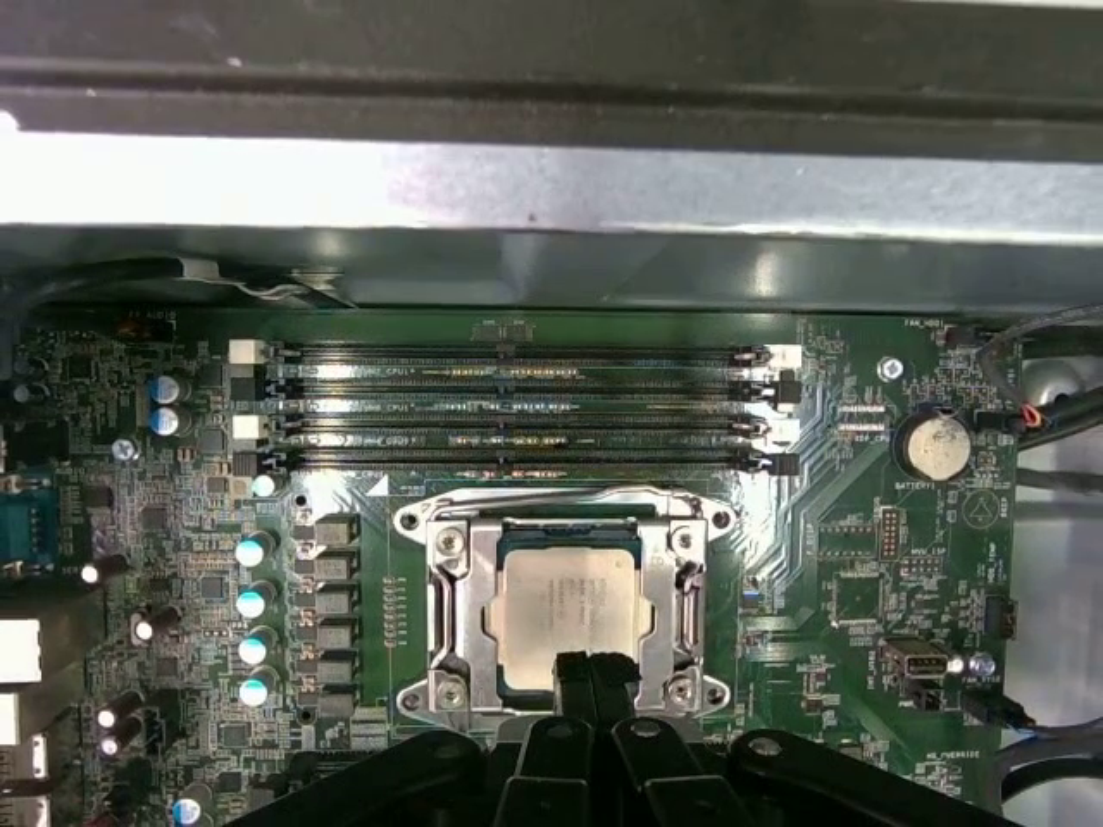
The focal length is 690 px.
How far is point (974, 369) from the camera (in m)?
0.212
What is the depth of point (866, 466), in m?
0.212
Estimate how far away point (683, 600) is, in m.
0.205
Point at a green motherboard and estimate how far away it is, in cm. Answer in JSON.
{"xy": [285, 429], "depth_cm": 19.1}
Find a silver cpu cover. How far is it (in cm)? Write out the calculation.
Location: (526, 590)
Endpoints: (428, 610), (703, 605)
Apparent span = √((703 − 428)² + (610 − 605)²) = 275 px
Actual span ≈ 8.2 cm
Distance from the camera = focal length × actual span ÷ apparent span = 690 × 8.2 ÷ 275 = 20.6 cm
